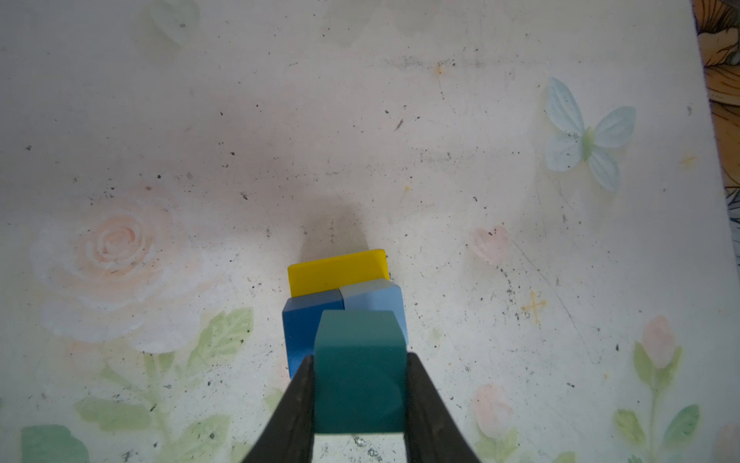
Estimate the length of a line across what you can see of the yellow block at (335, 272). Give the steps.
True size ≈ 6.0 cm
Edge pixels: (289, 281), (386, 263)
Size in the image = √((386 - 289)² + (281 - 263)²) = 99 px
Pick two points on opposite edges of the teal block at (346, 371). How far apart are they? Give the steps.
True size ≈ 2.9 cm
Edge pixels: (314, 371), (406, 371)
Size in the image = 406 - 314 = 92 px
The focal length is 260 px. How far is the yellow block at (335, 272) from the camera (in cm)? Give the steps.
Distance from the camera = focal length · true size / size in the image = 260 · 6.0 / 99 = 15.8 cm
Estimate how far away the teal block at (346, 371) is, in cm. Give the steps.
Distance from the camera = focal length · true size / size in the image = 260 · 2.9 / 92 = 8.2 cm
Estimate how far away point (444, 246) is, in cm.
21.8
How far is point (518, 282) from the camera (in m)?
0.228
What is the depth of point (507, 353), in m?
0.223
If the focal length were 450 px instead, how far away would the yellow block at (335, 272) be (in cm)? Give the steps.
Distance from the camera = focal length · true size / size in the image = 450 · 6.0 / 99 = 27.3 cm
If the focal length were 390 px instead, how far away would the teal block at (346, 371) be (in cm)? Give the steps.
Distance from the camera = focal length · true size / size in the image = 390 · 2.9 / 92 = 12.3 cm
